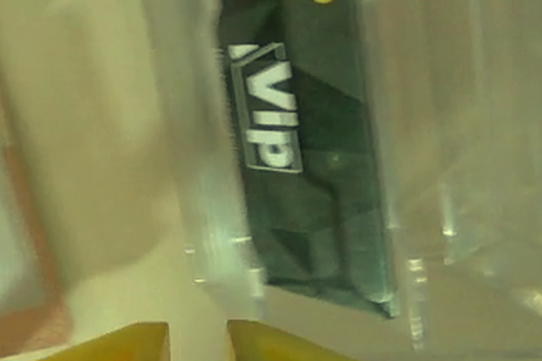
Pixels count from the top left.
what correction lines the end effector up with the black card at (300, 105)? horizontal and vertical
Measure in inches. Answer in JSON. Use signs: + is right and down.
{"right_in": 0.9, "down_in": -0.5}

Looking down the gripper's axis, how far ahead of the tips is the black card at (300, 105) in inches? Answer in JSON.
{"answer_in": 2.3}

